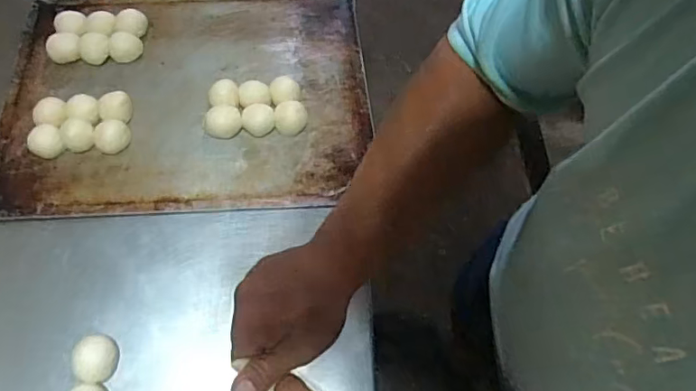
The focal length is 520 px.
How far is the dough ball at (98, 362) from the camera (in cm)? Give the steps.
Edges: (95, 334), (95, 384)
Physical size ≈ 4.7 cm
Size in pixels = 384 - 334 = 50 px
Depth = focal length × physical size / size in pixels = 520 × 4.7 / 50 = 48.9 cm
